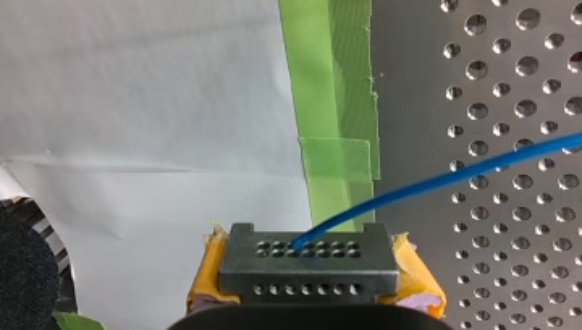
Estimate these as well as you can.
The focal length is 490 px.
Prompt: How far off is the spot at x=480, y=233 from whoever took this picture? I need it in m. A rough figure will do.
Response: 0.27

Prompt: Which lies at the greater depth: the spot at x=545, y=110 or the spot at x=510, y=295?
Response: spot at x=510, y=295

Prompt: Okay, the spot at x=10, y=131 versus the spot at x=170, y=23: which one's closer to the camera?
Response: spot at x=170, y=23

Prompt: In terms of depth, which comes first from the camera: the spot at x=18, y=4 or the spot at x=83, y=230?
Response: spot at x=18, y=4

